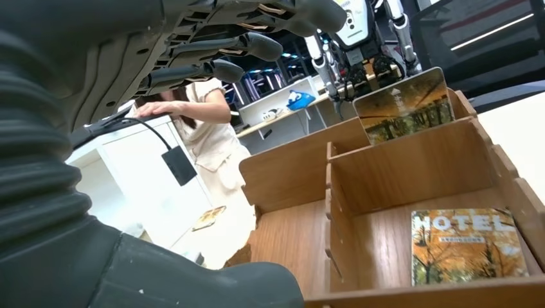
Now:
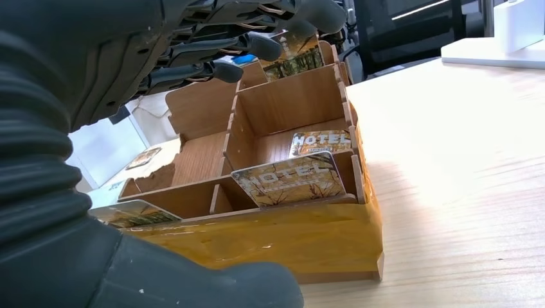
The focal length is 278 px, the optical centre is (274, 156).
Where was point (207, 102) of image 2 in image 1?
[288, 170]
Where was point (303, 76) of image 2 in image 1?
[423, 136]
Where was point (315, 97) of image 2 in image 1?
[442, 163]
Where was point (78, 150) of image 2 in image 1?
[147, 213]
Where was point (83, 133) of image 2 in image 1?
[152, 195]
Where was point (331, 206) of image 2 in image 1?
out of view
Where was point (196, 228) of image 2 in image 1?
out of view
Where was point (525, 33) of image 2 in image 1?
out of view
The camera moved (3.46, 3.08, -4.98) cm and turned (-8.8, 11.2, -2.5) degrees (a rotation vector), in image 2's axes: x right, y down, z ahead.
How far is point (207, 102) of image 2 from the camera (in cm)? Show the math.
In image 1: (288, 170)
Lens distortion: small
With the camera's turn undone = (288, 170) rotated by (8.8, -11.2, 2.5) degrees = (234, 126)
Disparity in x = 234 - 207 = 27 px
Pixels from centre = 234 - 274 = -40 px
Depth = (focal length · move right - pixels from centre · move ahead) / disparity = (278 · 3.46 - (-40) · (-4.98)) / 27 = (961.88 - 199.2) / 27 = 762.68 / 27 = 28.2 cm
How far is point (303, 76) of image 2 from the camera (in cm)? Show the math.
In image 1: (423, 136)
Lens distortion: small
With the camera's turn undone = (423, 136) rotated by (8.8, -11.2, 2.5) degrees = (363, 101)
Disparity in x = 363 - 303 = 60 px
Pixels from centre = 363 - 274 = 89 px
Depth = (focal length · move right - pixels from centre · move ahead) / disparity = (278 · 3.46 - 89 · (-4.98)) / 60 = (961.88 - (-443.22)) / 60 = 1405.1 / 60 = 23.4 cm
